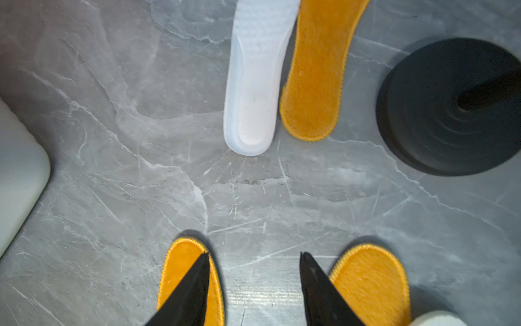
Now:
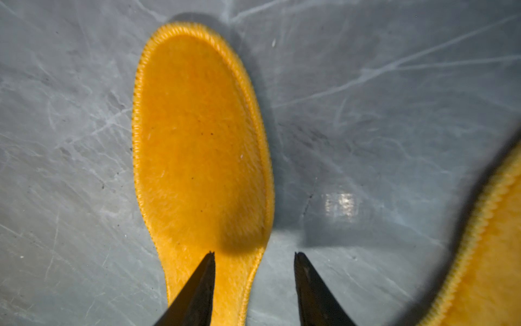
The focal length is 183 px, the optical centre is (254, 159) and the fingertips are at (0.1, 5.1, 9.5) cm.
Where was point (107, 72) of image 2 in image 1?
[154, 248]
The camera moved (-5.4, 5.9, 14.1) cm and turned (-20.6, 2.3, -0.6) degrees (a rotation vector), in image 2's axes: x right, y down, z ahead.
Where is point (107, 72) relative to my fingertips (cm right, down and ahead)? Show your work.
Match in image 1: (154, 248)
Lens distortion: small, but non-square pixels can throw off triangulation
Depth ≈ 9.8 cm
Right of the camera ≈ -7.9 cm
Down from the camera ≈ -4.3 cm
Offset = (right, down, depth) − fingertips = (-7.9, -4.3, 9.8) − (0.1, 5.1, 9.5) = (-8.0, -9.4, 0.3) cm
If I closed now, would that point be between the fingertips? no
